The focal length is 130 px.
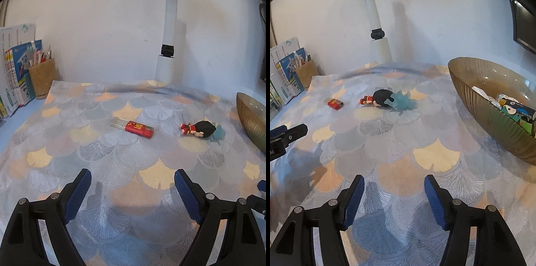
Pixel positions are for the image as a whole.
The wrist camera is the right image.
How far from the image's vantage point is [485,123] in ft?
0.37

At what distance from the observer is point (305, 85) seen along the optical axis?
402 mm

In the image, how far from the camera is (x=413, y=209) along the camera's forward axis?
0.10m

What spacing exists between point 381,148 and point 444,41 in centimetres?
34.4

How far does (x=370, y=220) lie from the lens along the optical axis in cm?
9.8

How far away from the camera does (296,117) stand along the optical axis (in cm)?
25.8

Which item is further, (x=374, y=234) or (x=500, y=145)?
(x=500, y=145)

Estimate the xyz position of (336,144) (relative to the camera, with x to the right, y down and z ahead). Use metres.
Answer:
(-0.101, 0.016, 0.172)

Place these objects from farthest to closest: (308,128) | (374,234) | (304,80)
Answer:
(304,80)
(308,128)
(374,234)

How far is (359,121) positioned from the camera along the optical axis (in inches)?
7.94

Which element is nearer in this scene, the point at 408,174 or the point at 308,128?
the point at 408,174

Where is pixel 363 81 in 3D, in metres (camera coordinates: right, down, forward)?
(-0.094, -0.129, 0.283)

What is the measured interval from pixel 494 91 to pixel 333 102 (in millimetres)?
360

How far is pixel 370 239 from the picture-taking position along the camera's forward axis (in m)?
0.08

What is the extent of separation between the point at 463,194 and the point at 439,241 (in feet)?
0.17

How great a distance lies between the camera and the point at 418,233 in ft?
0.28

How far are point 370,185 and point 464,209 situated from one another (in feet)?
0.32
